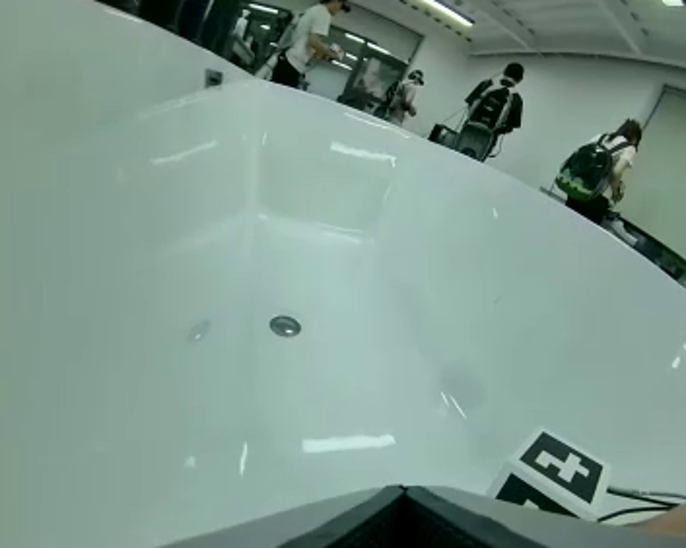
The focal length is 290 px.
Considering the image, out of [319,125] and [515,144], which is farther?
[515,144]

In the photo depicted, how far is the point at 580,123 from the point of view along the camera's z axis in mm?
2945

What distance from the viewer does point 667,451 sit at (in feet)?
0.640

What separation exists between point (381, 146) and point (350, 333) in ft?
2.529

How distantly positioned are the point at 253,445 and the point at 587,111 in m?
4.632

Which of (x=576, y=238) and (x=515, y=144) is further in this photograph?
(x=515, y=144)

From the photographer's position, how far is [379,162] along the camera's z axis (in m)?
1.119

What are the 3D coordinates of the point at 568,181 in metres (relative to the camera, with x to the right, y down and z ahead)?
(1.586, -0.772, 1.802)

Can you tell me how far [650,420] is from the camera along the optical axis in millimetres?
235

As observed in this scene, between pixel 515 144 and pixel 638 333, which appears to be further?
pixel 515 144

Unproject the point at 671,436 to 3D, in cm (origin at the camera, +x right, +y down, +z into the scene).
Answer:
(43.4, 19.0, 20.0)

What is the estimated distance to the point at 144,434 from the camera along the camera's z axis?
33.1cm

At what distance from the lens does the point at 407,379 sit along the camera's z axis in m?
0.580

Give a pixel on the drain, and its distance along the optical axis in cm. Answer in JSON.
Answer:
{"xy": [284, 325], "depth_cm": 62.6}

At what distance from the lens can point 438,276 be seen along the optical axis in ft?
2.490

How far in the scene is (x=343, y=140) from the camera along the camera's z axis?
3.540 ft

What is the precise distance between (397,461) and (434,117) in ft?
20.732

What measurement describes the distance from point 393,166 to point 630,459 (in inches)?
44.82
